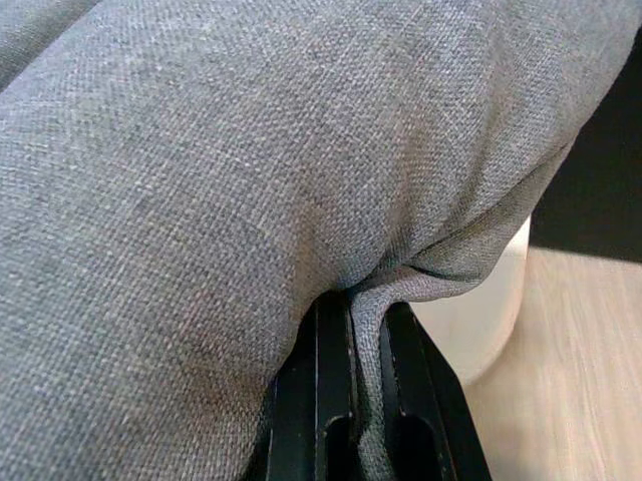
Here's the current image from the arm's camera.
The distance between the lens and the cloth at [300, 181] is 6.1 cm.
The direct distance between the spot at [457, 192] and the cloth at [300, 181] works out to 3.5 cm.
Seen from the camera, the spot at [30, 306] lies at a depth of 5.3 cm.
